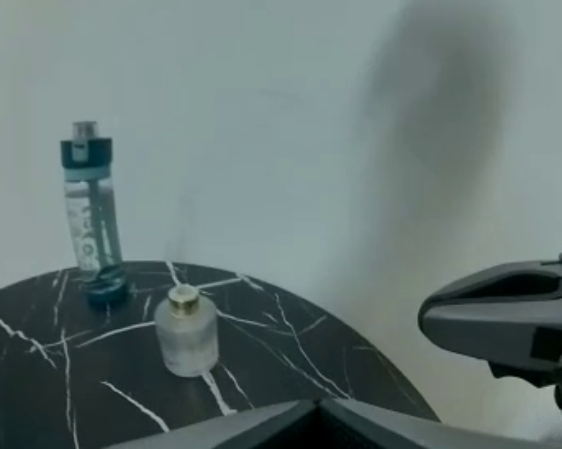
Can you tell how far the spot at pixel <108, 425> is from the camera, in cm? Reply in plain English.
The camera is separated from the spot at pixel <108, 425> by 17 centimeters.

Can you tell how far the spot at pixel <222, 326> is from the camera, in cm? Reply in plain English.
The camera is separated from the spot at pixel <222, 326> by 33 centimeters.

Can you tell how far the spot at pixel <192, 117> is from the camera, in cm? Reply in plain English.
The camera is separated from the spot at pixel <192, 117> by 54 centimeters.

